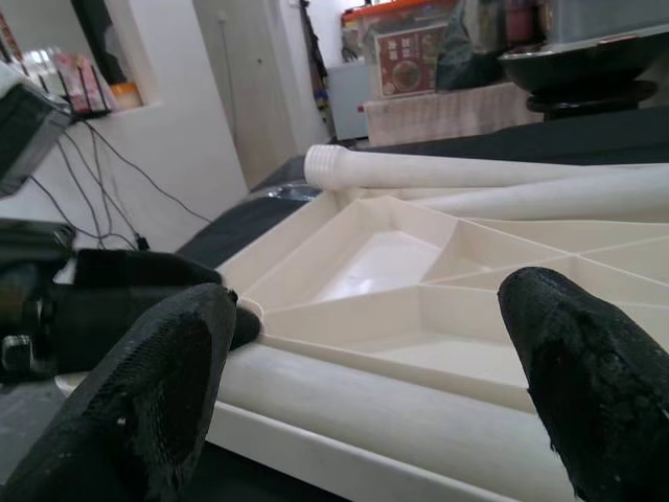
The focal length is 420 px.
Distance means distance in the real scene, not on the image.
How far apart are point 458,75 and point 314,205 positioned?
3.225 ft

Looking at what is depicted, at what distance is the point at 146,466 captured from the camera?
63 mm

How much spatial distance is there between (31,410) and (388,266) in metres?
0.23

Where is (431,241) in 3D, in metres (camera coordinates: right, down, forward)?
(0.071, -0.008, 0.314)

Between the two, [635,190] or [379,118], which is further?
[379,118]

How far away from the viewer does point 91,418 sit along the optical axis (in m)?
0.06

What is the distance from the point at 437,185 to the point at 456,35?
3.248ft

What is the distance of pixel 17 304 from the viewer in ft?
0.47

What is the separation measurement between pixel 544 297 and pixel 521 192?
0.738 feet

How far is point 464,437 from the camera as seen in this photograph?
144 millimetres

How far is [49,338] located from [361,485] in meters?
0.12

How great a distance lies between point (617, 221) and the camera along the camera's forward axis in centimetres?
25.9

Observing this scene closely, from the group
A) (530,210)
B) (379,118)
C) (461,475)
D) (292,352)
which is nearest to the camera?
(461,475)

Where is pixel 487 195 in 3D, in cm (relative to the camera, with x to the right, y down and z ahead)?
(10.8, -4.0, 29.8)

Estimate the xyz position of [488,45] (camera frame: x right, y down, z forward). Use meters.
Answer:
(0.422, -0.569, 1.152)

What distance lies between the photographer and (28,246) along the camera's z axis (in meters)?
0.15

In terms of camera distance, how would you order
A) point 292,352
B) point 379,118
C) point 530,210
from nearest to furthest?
point 292,352, point 530,210, point 379,118

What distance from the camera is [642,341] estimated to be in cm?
6.6

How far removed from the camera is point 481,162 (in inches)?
12.89

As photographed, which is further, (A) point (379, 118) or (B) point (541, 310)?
(A) point (379, 118)

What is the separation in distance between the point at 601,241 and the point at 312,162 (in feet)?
0.79

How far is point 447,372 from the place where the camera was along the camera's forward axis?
6.61 inches

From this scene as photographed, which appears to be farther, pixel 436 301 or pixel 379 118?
pixel 379 118
